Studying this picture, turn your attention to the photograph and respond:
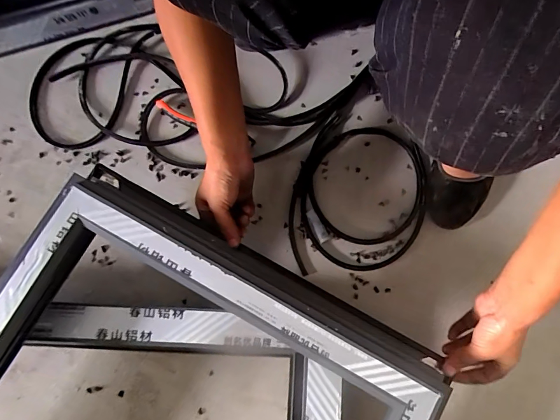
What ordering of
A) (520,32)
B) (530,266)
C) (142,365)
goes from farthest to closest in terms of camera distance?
(142,365) → (530,266) → (520,32)

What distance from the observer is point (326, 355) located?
392 mm

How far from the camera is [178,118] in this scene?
0.59 metres

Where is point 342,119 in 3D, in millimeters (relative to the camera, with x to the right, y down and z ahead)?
(106, -152, 603)

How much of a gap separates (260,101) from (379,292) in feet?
1.22

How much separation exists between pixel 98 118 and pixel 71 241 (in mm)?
270

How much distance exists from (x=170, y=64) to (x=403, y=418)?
2.041ft

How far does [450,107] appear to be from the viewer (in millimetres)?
182

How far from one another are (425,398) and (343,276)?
0.22 m

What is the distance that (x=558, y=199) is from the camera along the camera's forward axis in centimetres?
34.8

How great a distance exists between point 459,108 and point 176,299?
19.67 inches

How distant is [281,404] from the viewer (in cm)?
53.7

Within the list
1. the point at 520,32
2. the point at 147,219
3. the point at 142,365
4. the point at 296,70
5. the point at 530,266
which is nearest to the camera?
the point at 520,32

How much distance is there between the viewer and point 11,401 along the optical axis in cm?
55.6

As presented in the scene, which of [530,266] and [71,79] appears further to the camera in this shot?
[71,79]

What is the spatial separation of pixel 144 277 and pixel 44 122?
31.2cm

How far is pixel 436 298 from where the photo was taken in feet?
1.80

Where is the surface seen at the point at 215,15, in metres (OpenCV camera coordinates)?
(-0.047, -0.143, 0.272)

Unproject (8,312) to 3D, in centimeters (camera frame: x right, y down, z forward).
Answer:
(-29.7, 11.3, 42.4)

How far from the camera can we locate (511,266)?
38.4 centimetres

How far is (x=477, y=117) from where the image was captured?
0.18m

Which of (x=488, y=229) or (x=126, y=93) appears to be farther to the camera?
(x=126, y=93)

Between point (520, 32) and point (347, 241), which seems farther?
point (347, 241)
